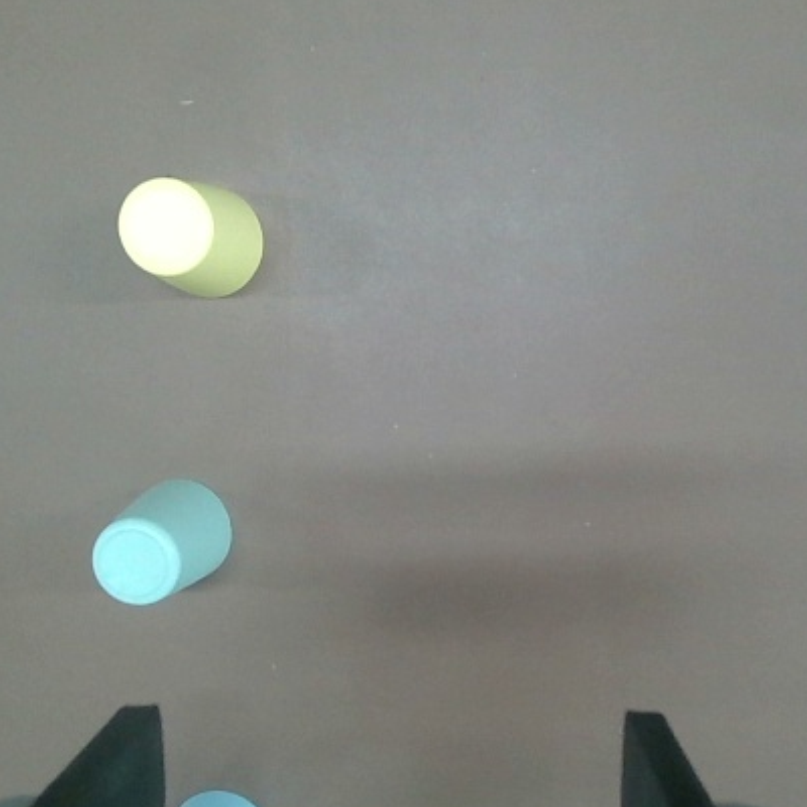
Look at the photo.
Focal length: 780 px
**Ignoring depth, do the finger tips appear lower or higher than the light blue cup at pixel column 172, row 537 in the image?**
Lower.

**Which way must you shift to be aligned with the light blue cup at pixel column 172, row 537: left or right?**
Left.

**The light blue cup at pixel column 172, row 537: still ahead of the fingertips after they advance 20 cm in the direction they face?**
Yes.

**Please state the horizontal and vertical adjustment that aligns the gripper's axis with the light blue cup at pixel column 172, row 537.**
16.2 cm to the left, 3.6 cm down.

